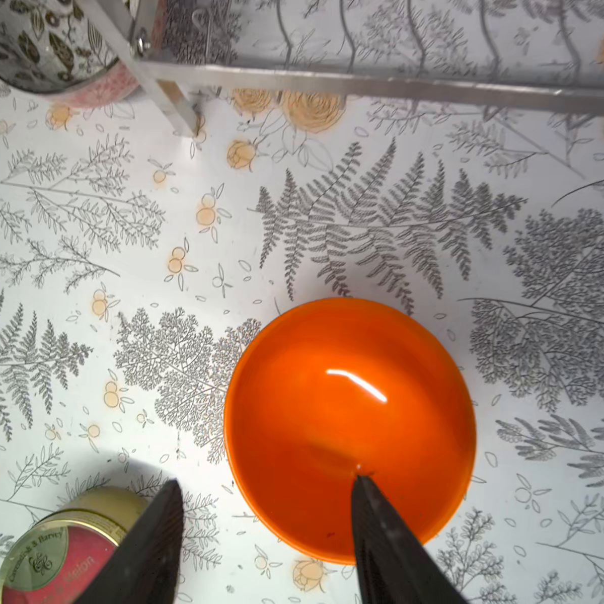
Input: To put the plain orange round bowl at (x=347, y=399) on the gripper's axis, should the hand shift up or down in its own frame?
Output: down
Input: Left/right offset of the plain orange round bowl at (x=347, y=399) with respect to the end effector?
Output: right 0.047 m
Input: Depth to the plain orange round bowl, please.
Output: about 0.195 m
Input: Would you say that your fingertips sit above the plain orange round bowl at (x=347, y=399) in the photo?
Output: no
